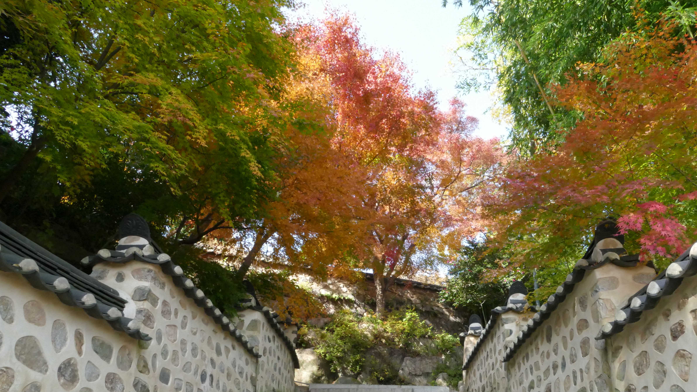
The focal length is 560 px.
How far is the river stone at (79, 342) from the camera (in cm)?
322.2
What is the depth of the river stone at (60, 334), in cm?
304.8
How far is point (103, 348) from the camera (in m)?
3.630
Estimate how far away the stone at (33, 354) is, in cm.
304.4
